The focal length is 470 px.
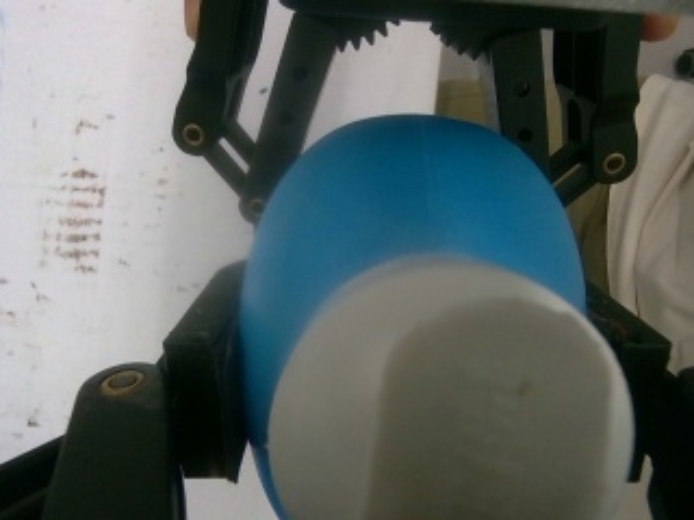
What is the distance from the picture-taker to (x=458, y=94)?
0.47 m

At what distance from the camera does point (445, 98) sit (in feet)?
1.54

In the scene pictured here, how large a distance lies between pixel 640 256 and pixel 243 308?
1.443 ft

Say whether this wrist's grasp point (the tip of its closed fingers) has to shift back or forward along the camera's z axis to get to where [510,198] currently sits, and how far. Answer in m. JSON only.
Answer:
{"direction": "back", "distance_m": 0.046}

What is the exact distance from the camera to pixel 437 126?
0.07 meters

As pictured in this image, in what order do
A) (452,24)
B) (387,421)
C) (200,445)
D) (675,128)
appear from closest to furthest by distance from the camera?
(387,421), (200,445), (452,24), (675,128)

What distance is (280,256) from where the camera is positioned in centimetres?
7.0

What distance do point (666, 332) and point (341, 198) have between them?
417 mm

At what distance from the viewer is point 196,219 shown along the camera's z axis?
1.098ft

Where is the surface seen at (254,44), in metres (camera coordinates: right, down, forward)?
(-0.021, -0.050, 0.108)

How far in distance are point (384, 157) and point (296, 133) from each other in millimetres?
46

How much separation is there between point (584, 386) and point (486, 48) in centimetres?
7.3

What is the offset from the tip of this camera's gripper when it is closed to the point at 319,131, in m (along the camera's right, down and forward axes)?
(-0.029, -0.100, 0.225)

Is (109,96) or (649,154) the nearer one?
(109,96)

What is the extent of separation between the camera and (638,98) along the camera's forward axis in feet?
0.33

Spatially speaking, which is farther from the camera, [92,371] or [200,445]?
[92,371]

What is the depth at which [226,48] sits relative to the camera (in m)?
0.10

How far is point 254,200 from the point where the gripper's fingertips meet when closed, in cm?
4.1

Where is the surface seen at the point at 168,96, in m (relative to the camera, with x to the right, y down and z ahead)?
(-0.126, -0.115, 0.330)

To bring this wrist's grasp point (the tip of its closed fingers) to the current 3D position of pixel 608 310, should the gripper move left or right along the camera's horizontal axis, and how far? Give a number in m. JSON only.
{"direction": "right", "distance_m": 0.036}

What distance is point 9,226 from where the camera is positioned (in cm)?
32.8

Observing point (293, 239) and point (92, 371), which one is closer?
point (293, 239)

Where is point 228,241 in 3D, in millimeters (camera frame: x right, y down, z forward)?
(-84, -13, 337)

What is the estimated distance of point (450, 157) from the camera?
69 millimetres

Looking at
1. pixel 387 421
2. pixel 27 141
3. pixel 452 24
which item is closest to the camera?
pixel 387 421

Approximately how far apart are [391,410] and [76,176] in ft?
1.14
